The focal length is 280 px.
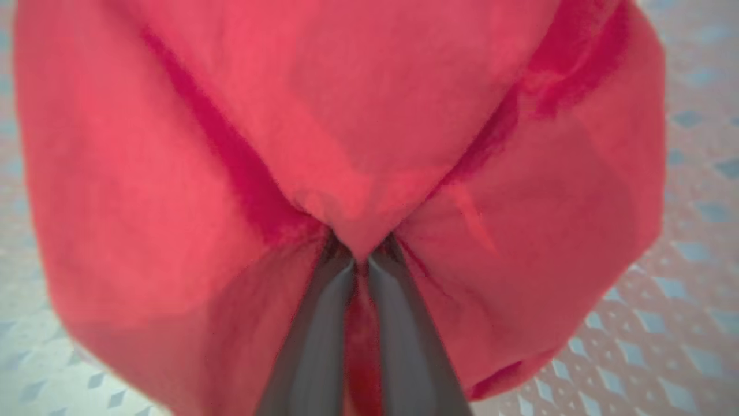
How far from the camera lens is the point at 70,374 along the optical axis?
0.098 meters

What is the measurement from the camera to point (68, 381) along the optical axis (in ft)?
0.318

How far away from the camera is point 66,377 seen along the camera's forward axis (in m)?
0.097

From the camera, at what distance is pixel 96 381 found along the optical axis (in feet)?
0.344

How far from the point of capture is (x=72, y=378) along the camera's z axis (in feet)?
0.322

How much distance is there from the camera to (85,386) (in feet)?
0.329
